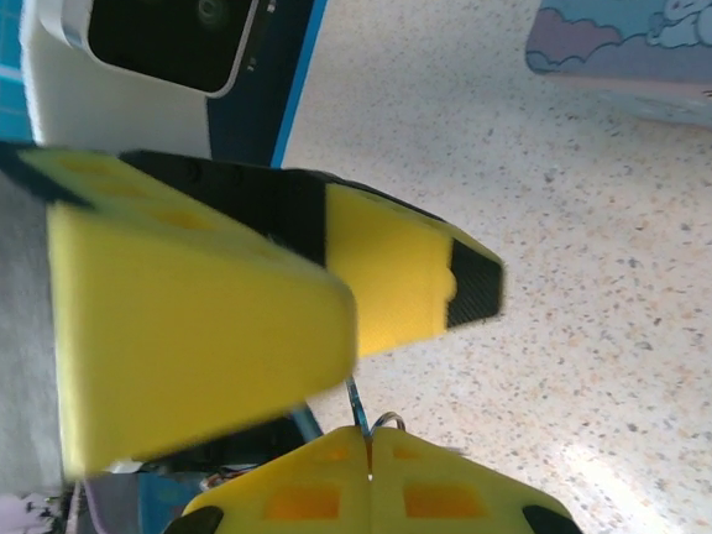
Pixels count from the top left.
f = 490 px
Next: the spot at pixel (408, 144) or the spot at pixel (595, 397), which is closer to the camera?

the spot at pixel (595, 397)

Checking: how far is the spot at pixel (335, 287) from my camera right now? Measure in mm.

Roughly 64 mm from the viewpoint.

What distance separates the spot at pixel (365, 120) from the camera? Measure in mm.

About 478 mm from the camera.

